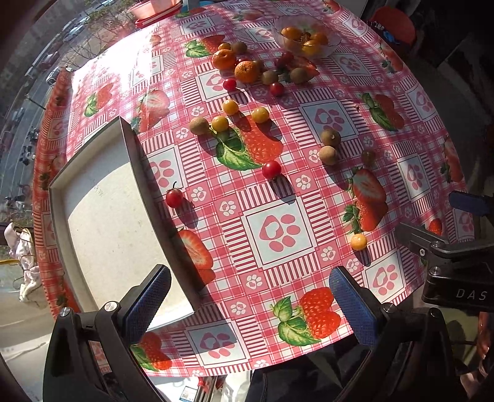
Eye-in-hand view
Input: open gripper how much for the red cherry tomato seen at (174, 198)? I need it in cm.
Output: 2.4
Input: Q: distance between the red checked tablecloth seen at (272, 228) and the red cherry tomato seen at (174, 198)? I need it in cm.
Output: 12.2
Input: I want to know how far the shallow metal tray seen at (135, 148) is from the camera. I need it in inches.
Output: 9.0
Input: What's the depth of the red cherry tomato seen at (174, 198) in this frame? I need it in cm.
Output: 21.3
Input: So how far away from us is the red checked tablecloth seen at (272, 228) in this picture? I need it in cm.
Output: 22.4
